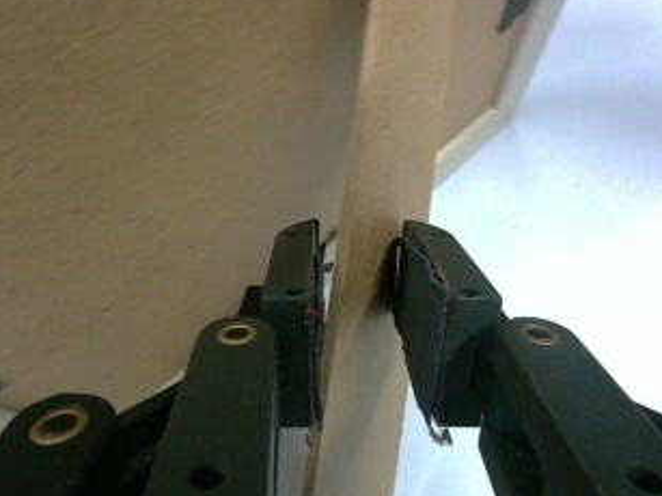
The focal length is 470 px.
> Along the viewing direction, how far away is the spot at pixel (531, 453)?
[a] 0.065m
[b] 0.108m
a
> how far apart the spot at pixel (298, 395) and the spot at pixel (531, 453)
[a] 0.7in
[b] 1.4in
b
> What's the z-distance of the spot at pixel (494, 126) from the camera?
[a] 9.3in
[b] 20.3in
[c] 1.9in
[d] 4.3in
a
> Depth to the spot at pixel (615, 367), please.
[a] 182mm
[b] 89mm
a
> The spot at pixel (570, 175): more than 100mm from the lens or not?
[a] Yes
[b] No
a
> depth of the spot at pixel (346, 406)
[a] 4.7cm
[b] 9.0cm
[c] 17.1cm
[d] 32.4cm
b
